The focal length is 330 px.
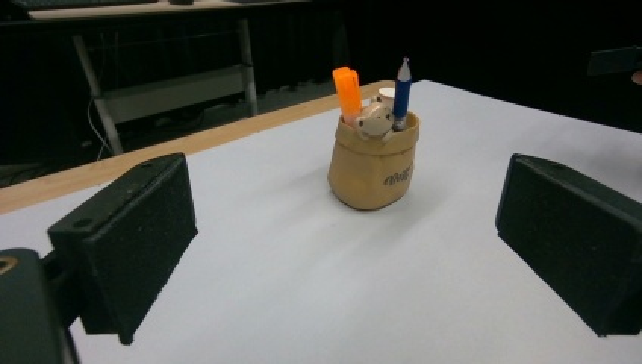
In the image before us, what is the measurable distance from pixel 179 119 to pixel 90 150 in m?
0.607

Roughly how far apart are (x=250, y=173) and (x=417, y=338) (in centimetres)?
24.4

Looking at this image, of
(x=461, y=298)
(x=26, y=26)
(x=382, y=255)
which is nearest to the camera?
(x=461, y=298)

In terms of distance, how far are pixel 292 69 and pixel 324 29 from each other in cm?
40.4

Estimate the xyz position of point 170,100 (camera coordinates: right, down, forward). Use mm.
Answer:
(-773, -419, 1681)

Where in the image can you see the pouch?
(371,167)

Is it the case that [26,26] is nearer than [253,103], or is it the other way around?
[26,26]

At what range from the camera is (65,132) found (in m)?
1.442

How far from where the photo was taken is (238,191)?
34.5cm

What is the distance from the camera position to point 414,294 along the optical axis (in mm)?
235

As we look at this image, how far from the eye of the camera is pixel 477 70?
1019 millimetres

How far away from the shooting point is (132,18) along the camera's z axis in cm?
95.2

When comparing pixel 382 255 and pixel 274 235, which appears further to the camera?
pixel 274 235

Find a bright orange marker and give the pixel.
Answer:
[347,93]

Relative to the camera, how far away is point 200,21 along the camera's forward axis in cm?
109.9

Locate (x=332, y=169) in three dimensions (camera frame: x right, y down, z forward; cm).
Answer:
(1.1, -1.3, 32.4)

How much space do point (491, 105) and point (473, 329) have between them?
0.457m

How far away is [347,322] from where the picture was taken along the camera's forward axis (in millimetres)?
217

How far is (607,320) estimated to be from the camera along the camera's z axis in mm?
64

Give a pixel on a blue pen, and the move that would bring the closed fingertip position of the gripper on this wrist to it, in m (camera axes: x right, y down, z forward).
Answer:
[402,94], offset (0.052, -0.069, 0.139)
